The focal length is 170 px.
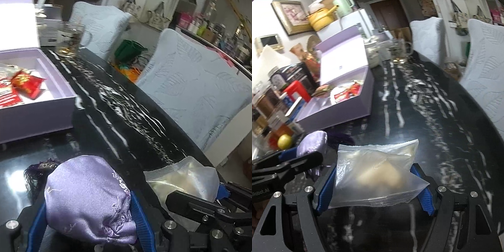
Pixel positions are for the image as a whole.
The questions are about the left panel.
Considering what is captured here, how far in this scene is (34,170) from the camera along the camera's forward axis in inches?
4.79

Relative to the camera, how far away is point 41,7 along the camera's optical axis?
403mm

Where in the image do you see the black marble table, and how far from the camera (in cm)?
(118, 116), 32.5 cm

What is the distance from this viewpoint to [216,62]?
1.902 ft

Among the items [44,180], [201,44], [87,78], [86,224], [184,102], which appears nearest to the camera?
[86,224]

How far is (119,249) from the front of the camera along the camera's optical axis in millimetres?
147

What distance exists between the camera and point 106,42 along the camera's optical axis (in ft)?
2.280

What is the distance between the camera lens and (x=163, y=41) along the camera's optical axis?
0.641m

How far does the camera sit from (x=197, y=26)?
1426 mm

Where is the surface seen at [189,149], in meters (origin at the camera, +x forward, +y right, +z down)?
(0.342, 0.138, 0.045)

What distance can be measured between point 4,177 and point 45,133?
0.090 meters

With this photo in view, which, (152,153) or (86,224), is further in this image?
(152,153)

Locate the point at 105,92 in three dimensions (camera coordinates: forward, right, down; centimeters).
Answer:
(37.8, -4.3, -7.6)

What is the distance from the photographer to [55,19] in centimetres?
46.1

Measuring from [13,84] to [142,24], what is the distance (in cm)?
240.2

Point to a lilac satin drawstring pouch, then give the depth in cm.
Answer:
(90,198), 9.3 cm

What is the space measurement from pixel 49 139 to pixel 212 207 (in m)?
0.215

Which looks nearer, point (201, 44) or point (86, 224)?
point (86, 224)

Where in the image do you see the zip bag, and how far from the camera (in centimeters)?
(184, 179), 15.1 centimeters

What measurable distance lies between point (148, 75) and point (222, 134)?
1.171m

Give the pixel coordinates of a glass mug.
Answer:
(69,40)
